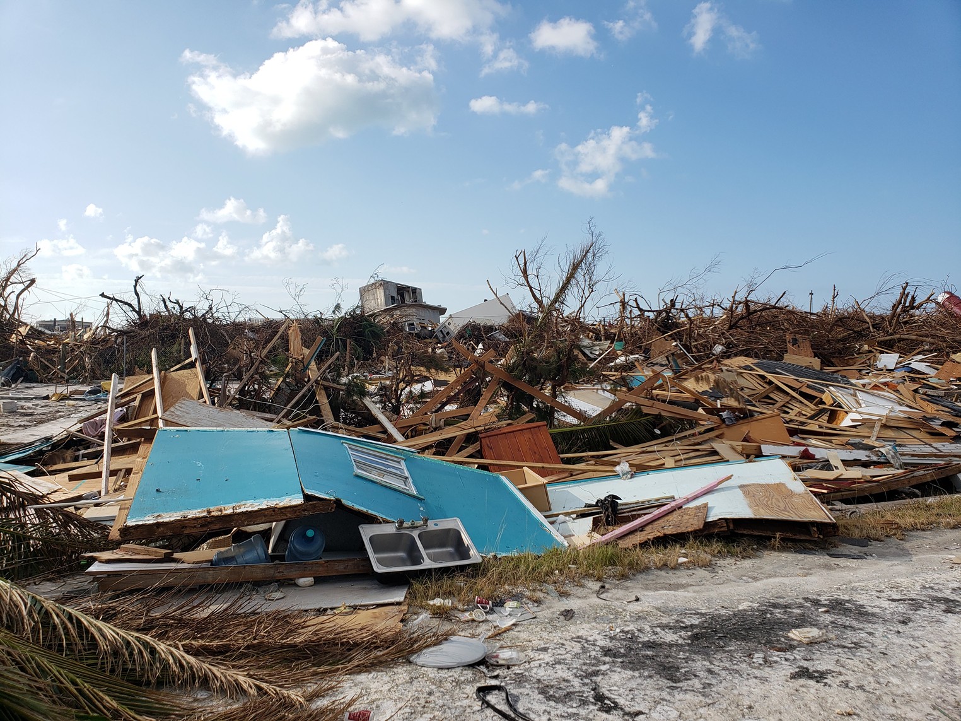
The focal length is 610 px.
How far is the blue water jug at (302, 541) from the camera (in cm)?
446.1
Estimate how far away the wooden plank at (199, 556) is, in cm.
445.7
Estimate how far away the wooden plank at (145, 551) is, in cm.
419.5
